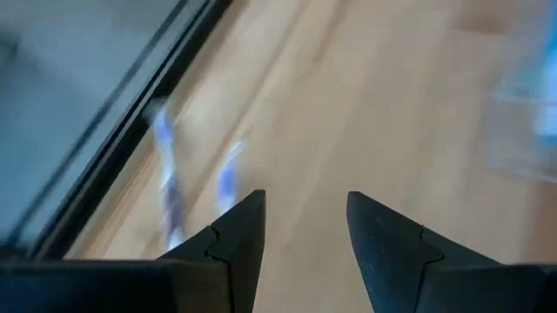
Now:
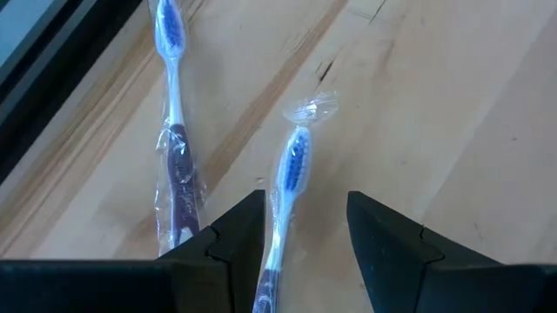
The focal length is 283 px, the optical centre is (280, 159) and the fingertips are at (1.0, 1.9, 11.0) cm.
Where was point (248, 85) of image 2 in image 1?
[207, 152]
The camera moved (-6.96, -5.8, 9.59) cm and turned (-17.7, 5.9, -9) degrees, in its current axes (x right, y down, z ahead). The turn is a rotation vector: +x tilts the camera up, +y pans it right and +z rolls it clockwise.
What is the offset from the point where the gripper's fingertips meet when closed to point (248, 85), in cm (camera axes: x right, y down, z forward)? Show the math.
In image 1: (207, 152)
Lens distortion: small
Corrected for the turn = (207, 152) rotated by (17.7, -5.9, 9) degrees = (178, 44)
Disparity in x = 178 - 248 = -70 px
Pixels from centre = 178 - 280 = -102 px
Depth = (focal length * move right - pixels from centre * move ahead) / disparity = (283 * (-6.96) - (-102) * 9.59) / (-70) = (-1969.68 - (-978.18)) / (-70) = -991.5 / (-70) = 14.2 cm
Right of the camera = (x - centre x) * depth / focal length = (248 - 280) * 14.2 / 283 = -1.6 cm
Down from the camera = (y - centre y) * depth / focal length = (85 - 159) * 14.2 / 283 = -3.7 cm
Offset = (right, down, depth) - fingertips = (-1.6, -3.7, 14.2) - (1.0, 1.9, 11.0) = (-2.6, -5.6, 3.2) cm
Between the fingers? no
